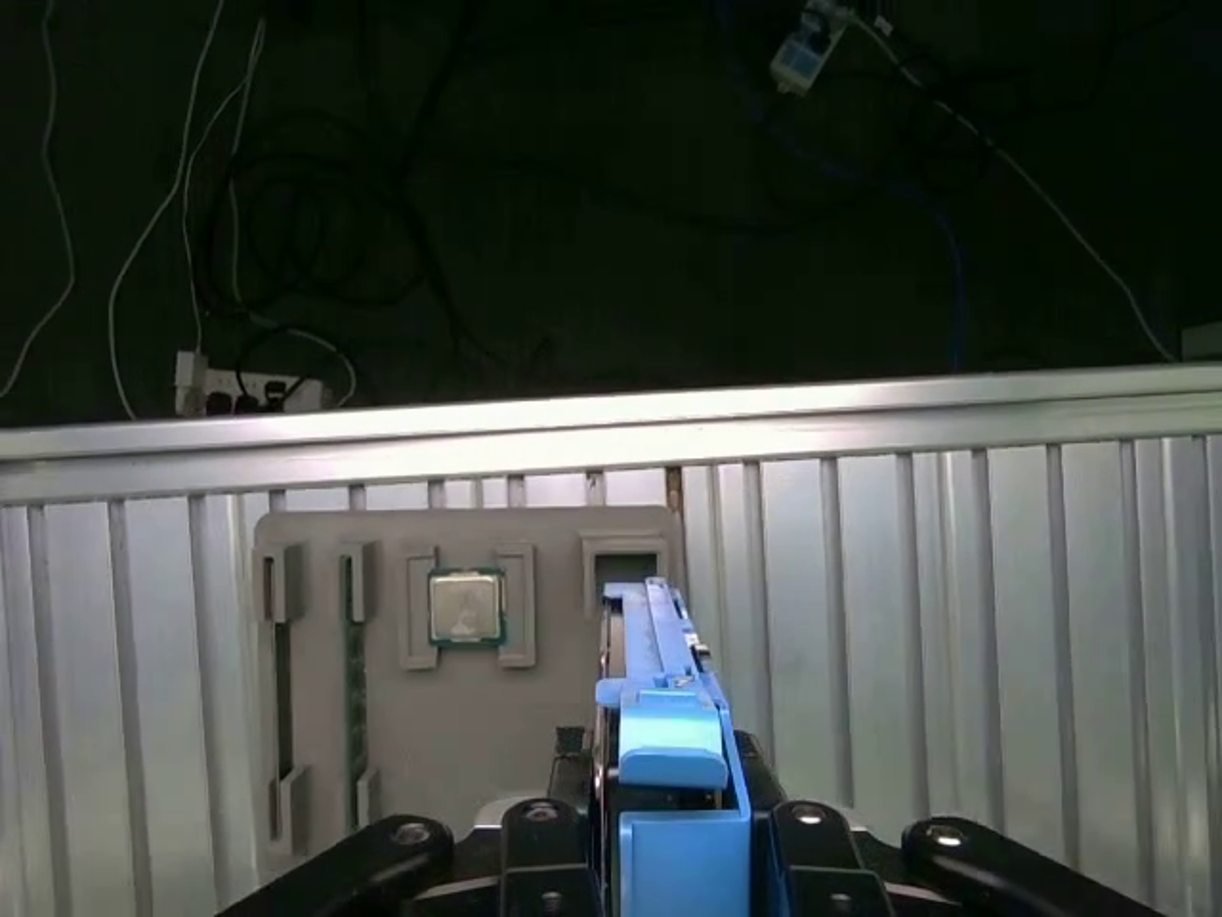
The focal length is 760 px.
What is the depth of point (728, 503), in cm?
38.8
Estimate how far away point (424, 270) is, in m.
1.207
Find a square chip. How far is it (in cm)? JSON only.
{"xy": [463, 608], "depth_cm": 36.2}
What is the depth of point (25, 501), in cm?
37.3
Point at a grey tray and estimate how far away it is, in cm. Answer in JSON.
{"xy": [384, 709], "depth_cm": 37.1}
